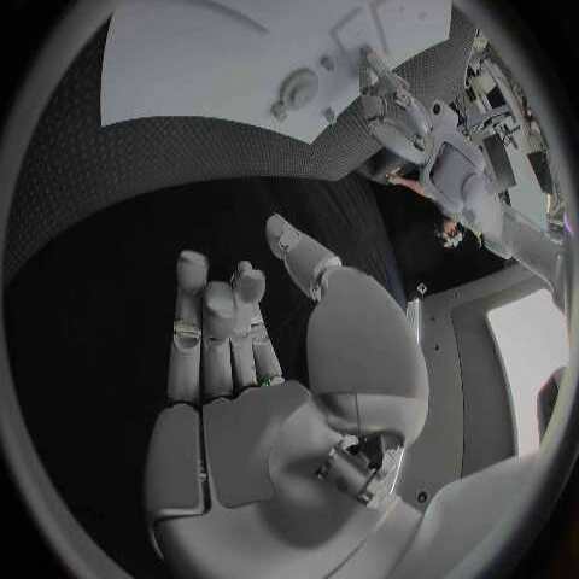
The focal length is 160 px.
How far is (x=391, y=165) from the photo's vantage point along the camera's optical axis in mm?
1138

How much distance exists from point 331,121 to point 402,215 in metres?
3.433

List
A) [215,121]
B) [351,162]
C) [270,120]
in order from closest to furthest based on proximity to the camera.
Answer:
[215,121]
[270,120]
[351,162]

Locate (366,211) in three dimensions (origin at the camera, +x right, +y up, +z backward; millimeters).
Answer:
(1317, 1005, -2332)

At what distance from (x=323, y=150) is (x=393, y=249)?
3.536 m

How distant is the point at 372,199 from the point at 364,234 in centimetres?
95.7

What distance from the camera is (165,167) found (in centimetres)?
17.7

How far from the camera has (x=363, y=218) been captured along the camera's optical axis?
222.7 cm

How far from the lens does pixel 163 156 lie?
158mm

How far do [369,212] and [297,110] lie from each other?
2758mm

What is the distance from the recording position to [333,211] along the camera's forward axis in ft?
5.495

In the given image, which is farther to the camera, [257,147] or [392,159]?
[392,159]

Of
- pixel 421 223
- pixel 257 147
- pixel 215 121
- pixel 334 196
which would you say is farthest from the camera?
pixel 421 223

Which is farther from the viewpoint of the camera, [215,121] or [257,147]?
[257,147]

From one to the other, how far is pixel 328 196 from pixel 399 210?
2.104 m

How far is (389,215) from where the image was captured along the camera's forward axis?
2.798 metres

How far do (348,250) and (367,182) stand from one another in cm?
171.5

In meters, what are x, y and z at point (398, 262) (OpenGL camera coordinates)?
(2.573, 0.482, -3.129)

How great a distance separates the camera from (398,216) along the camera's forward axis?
269.5 cm

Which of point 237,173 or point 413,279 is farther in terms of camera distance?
point 413,279

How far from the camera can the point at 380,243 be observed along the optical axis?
2590mm

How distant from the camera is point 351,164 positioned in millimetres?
606

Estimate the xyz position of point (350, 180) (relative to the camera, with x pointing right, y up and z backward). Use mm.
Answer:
(987, 1311, -2125)
